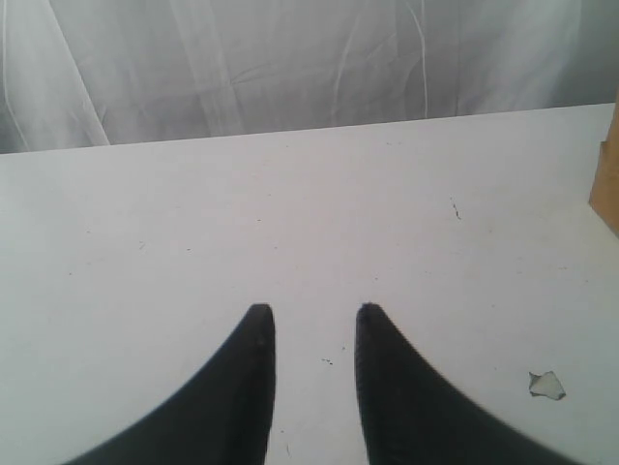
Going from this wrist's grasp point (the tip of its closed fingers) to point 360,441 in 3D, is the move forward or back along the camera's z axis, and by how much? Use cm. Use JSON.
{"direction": "forward", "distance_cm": 17.0}

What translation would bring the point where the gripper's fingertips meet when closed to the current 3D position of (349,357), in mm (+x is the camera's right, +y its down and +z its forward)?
(28, 74, 224)

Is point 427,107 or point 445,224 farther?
point 427,107

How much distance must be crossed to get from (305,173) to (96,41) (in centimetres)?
44.3

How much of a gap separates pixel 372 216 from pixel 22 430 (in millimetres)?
348

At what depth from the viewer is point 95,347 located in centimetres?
38.7

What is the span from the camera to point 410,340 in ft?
1.15

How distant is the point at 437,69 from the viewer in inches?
30.14

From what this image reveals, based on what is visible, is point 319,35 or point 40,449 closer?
point 40,449

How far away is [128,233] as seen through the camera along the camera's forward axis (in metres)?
0.54

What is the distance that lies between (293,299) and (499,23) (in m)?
0.56

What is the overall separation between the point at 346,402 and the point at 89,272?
301 mm

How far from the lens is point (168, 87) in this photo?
814 millimetres

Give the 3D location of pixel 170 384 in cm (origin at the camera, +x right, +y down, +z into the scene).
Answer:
(-9.9, 12.5, 34.6)

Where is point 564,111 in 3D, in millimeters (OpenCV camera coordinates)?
(358, -138, 673)

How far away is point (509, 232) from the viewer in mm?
449

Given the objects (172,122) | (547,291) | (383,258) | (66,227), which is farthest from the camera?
(172,122)

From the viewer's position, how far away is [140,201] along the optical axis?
1.983 ft

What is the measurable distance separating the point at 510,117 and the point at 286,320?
0.47m

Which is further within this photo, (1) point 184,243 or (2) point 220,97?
(2) point 220,97

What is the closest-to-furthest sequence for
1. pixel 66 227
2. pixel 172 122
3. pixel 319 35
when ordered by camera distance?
pixel 66 227
pixel 319 35
pixel 172 122

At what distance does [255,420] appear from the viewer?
0.09 meters

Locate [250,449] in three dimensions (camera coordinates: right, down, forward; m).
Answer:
(-0.010, 0.040, 0.082)

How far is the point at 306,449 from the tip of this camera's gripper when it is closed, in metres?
0.20

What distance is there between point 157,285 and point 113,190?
0.25m

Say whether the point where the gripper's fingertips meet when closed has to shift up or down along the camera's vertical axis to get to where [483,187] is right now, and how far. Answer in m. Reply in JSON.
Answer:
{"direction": "up", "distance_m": 0.058}

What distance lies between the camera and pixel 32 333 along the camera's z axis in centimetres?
40.9
